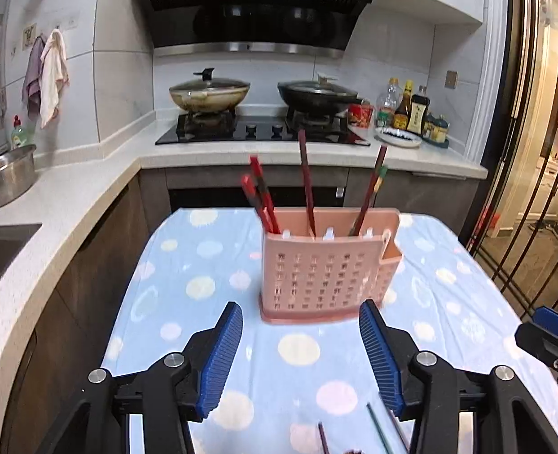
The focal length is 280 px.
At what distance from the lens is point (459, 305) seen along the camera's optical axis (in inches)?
15.58

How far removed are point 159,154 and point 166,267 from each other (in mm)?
474

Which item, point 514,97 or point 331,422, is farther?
point 514,97

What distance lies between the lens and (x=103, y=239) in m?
0.567

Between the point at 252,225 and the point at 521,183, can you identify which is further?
the point at 521,183

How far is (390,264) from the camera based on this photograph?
33.6cm

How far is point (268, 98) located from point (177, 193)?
70.4 centimetres

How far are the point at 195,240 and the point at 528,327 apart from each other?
20.14 inches

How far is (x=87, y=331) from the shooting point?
453 millimetres

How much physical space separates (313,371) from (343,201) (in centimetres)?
72.2

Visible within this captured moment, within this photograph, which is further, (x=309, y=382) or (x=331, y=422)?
(x=309, y=382)

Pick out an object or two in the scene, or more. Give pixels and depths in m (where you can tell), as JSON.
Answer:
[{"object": "steel bowl", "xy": [4, 175]}, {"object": "blue dotted cloth", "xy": [190, 282], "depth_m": 0.421}, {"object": "white counter", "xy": [74, 193], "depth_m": 0.550}, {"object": "pink perforated utensil basket", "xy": [327, 265], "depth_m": 0.318}]

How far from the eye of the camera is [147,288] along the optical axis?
15.76 inches

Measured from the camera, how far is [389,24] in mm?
1063

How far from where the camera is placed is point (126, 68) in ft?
2.695

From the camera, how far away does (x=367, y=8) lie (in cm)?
101.6

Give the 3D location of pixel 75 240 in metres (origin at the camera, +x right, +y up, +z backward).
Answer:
(-0.397, -0.023, -0.430)

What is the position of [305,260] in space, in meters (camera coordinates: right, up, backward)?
(0.030, -0.037, -0.308)
